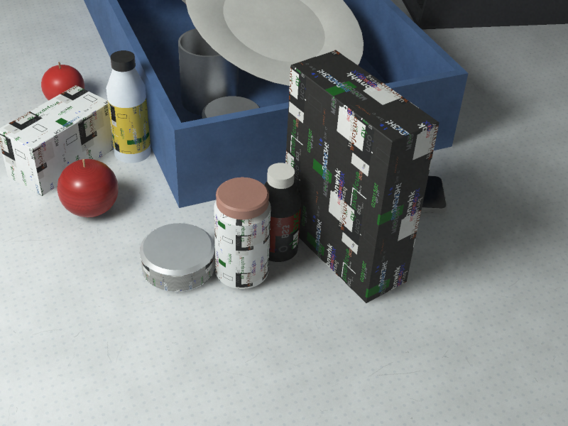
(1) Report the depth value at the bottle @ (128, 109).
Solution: 101.0 centimetres.
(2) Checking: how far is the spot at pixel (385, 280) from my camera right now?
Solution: 88.7 centimetres.
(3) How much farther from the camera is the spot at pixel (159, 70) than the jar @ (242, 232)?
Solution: 40.3 centimetres.
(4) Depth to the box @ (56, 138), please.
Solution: 98.5 centimetres.
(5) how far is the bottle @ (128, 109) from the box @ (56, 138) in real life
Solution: 9.6 centimetres.
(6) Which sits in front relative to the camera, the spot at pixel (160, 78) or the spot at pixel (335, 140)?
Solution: The spot at pixel (335, 140).
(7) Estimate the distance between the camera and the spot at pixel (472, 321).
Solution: 87.8 centimetres.
